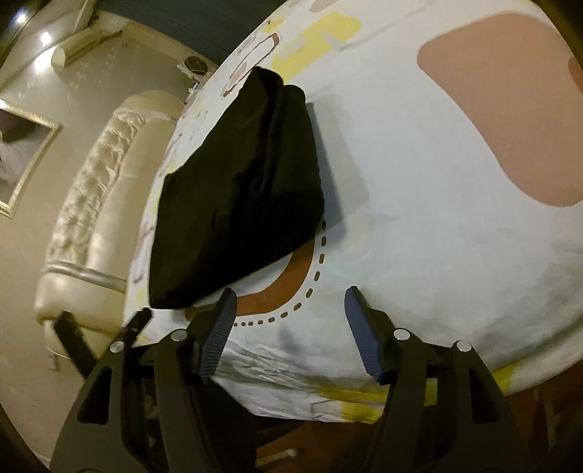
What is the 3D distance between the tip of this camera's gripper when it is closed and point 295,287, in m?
0.018

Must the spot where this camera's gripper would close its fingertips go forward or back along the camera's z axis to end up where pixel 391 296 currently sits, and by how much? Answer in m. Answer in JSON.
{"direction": "back", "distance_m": 0.029}

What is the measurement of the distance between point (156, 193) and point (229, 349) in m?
0.935

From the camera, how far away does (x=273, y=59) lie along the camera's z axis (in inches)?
13.90

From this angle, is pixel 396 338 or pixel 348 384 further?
pixel 348 384

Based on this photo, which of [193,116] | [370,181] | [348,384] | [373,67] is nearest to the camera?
[348,384]

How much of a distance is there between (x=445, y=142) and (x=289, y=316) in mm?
146

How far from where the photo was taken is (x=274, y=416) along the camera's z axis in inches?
8.96

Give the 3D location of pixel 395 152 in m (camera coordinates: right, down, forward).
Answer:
(0.063, -0.050, 0.120)

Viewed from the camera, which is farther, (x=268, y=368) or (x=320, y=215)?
(x=268, y=368)

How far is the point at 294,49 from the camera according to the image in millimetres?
296

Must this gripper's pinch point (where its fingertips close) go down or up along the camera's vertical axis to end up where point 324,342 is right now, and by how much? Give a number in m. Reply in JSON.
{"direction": "down", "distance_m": 0.026}

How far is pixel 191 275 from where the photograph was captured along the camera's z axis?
0.588 ft

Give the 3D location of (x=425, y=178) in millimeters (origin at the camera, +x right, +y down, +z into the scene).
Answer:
(72, -30, 103)

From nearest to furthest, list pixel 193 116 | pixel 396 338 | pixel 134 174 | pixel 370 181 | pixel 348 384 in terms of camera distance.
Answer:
pixel 396 338 < pixel 348 384 < pixel 370 181 < pixel 193 116 < pixel 134 174

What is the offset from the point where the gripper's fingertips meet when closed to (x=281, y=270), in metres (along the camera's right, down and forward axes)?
(-0.008, -0.011, 0.032)

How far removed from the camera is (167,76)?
1.767m

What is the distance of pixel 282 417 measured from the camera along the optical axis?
0.713 feet

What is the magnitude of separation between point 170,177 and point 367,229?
0.337 metres

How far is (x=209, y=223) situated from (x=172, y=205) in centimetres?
17.7

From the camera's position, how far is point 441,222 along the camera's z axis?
91 mm

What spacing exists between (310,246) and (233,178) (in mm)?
66

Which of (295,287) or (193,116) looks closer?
(295,287)

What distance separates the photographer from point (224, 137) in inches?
7.58

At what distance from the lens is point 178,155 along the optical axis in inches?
29.43

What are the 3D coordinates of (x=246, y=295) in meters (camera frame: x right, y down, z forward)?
(-0.037, 0.051, 0.181)

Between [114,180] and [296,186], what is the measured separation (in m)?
1.398
